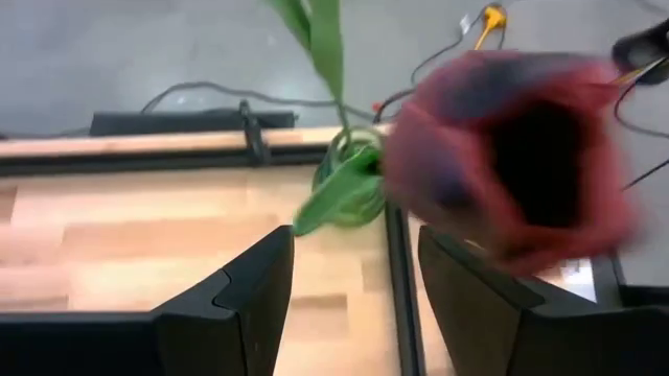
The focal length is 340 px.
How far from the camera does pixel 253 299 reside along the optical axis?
0.063 m

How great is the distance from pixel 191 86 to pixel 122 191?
43.71 inches

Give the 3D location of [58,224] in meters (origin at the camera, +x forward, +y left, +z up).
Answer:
(0.355, 0.291, -0.042)

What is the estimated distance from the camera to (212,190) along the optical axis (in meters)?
0.372

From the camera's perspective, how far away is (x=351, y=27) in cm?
145.6

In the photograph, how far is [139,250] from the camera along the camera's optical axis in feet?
1.157

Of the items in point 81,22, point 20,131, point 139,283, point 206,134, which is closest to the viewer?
point 139,283

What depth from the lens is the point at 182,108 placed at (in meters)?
1.322

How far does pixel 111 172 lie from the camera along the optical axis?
0.372m

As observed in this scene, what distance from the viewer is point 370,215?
351 millimetres

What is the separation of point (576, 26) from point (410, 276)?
175.4 centimetres

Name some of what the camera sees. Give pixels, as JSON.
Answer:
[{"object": "green vase", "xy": [351, 172]}]

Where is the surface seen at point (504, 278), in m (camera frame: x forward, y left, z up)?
(0.070, -0.036, -0.020)

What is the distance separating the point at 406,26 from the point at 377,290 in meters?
1.397

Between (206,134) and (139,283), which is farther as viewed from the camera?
(206,134)

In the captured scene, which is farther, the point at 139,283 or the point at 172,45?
the point at 172,45

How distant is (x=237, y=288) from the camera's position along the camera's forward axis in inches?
2.55

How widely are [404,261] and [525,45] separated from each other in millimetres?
1533
